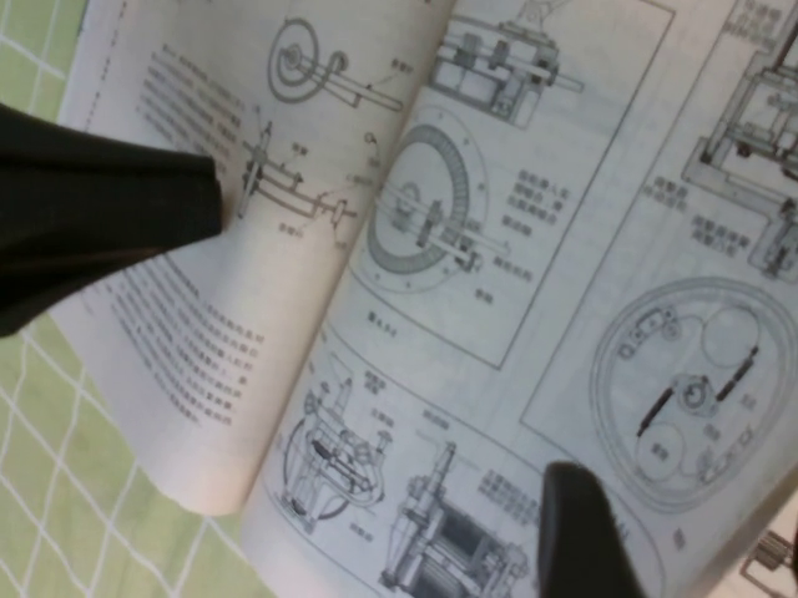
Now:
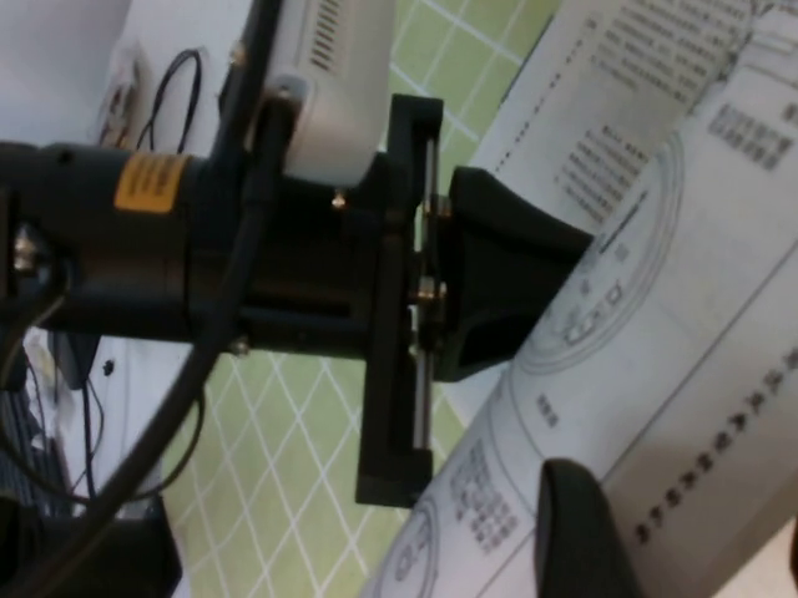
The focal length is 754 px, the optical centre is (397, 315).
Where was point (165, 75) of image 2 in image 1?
out of view
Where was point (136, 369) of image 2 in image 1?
out of view
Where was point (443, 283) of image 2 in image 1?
out of view
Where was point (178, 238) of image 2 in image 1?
out of view
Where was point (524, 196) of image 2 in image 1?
[117, 132]
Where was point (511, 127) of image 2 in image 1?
[94, 65]
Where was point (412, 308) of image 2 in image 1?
out of view
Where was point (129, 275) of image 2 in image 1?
out of view
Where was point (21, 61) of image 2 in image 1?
out of view
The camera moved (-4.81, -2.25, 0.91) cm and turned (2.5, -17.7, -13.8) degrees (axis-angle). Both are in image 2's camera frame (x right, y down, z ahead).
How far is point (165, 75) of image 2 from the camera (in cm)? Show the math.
Match in image 1: out of view, so can't triangulate
Depth ≈ 80.1 cm
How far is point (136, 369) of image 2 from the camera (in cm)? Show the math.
Match in image 1: out of view, so can't triangulate
Depth ≈ 70.4 cm
